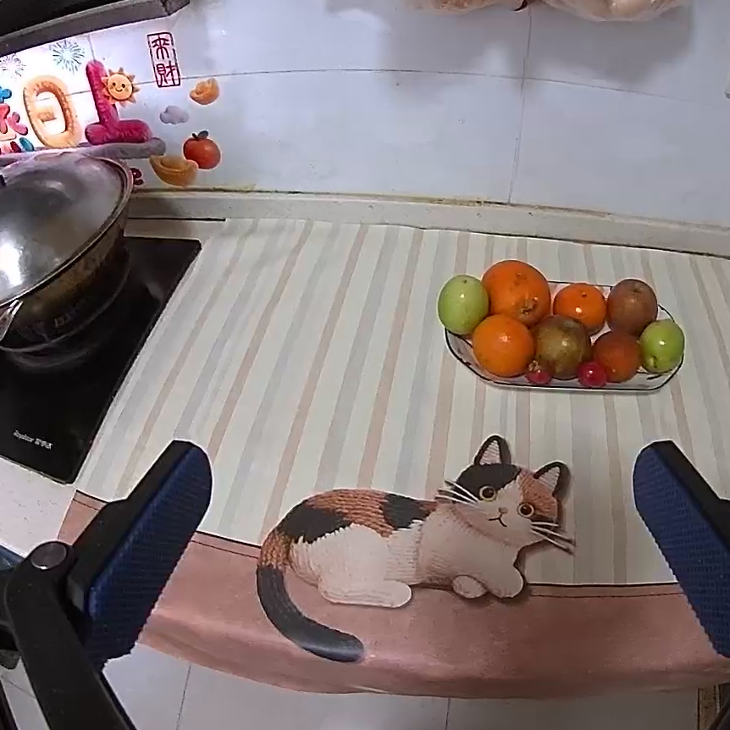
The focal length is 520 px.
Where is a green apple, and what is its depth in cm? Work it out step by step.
Position in the image: (465, 301)
Endpoints: (443, 323), (481, 283)
Size in pixels = sqrt((481 - 443)^2 + (323 - 283)^2) = 55 px
True size: about 5.8 cm
Depth = focal length * true size / size in pixels = 520 * 5.8 / 55 = 54.8 cm
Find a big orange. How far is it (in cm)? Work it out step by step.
Position in the image: (517, 289)
Endpoints: (483, 278), (550, 304)
Size in pixels = sqrt((550 - 483)^2 + (304 - 278)^2) = 72 px
True size: about 7.8 cm
Depth = focal length * true size / size in pixels = 520 * 7.8 / 72 = 56.3 cm
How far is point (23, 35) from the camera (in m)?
0.465
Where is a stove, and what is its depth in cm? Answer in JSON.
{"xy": [36, 415], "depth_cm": 48.6}
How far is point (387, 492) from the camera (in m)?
0.456
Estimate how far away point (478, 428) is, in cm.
50.7
